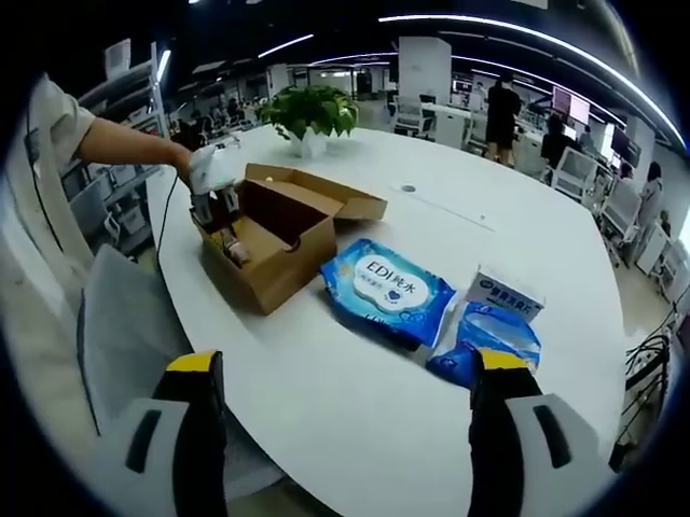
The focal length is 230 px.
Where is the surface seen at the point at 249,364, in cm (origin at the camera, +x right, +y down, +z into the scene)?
(-12.6, 14.5, 25.4)

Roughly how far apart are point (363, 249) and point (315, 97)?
620 millimetres

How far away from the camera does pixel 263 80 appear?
4716mm

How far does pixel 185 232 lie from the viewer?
19.59 inches

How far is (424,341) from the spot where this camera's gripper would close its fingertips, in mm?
140

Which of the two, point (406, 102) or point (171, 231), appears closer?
point (171, 231)

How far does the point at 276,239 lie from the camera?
0.440 metres

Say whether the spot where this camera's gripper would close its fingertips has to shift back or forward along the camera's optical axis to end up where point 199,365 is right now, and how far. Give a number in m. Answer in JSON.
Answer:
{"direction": "back", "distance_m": 0.048}

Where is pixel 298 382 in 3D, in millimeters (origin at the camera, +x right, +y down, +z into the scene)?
(-57, 155, 238)

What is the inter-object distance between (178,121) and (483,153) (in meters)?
6.985

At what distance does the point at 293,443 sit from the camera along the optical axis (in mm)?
180

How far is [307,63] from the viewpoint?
4.552 meters

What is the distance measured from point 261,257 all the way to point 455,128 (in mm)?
3105

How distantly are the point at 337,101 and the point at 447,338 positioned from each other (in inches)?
31.54

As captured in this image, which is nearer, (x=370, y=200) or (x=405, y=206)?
(x=370, y=200)

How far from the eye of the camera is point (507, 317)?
21.7 cm

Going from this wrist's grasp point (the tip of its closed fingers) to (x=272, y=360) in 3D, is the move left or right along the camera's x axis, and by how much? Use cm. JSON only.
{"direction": "left", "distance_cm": 10.6}

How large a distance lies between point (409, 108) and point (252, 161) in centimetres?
290.8

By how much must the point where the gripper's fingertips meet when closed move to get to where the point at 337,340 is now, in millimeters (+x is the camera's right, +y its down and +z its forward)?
(-21, 57, 153)

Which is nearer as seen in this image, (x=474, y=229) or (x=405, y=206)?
(x=474, y=229)

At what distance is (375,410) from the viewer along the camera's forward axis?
20.9 centimetres

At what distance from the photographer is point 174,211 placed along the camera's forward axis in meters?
0.603

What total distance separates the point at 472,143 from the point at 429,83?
2913 mm

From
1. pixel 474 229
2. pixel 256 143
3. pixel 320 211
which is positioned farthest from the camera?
pixel 256 143

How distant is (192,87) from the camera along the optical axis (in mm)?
3819

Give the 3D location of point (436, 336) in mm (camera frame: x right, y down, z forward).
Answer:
(105, 95, 237)

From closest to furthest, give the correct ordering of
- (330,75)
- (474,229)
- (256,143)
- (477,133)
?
(474,229) → (256,143) → (477,133) → (330,75)
